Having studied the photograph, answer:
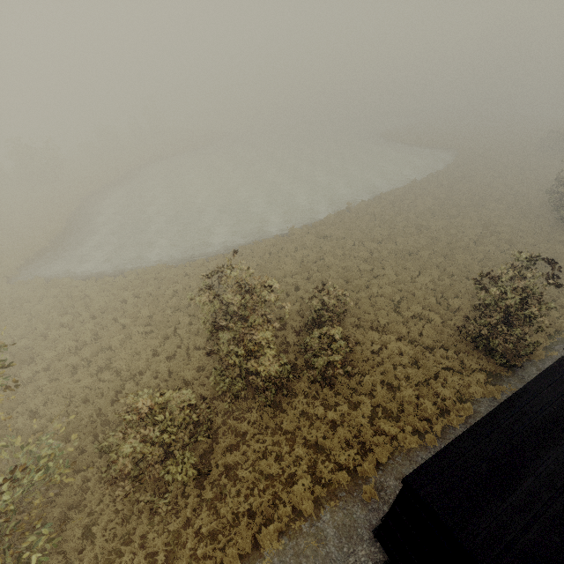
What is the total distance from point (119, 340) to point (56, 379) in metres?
2.98

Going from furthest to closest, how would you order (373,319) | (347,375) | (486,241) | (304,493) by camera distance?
(486,241)
(373,319)
(347,375)
(304,493)

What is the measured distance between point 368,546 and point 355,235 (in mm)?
18207

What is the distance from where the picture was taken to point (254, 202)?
102 feet

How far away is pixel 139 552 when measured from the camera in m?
8.12

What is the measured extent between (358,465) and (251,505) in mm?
3772

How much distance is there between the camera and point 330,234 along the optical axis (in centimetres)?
2294

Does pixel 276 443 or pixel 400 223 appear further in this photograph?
pixel 400 223

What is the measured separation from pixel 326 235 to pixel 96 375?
17.9 meters

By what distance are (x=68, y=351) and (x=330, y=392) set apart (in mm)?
13406

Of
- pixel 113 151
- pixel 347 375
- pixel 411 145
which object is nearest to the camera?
pixel 347 375

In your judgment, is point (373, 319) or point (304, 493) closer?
point (304, 493)

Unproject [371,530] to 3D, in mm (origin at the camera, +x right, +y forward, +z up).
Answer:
(2534, 7988, -7052)

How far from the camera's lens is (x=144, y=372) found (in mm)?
13320

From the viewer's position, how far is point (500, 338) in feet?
39.4

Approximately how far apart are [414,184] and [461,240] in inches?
526

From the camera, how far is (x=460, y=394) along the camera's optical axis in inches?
457

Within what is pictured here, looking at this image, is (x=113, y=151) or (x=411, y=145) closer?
(x=411, y=145)

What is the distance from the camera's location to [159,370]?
12.8 m
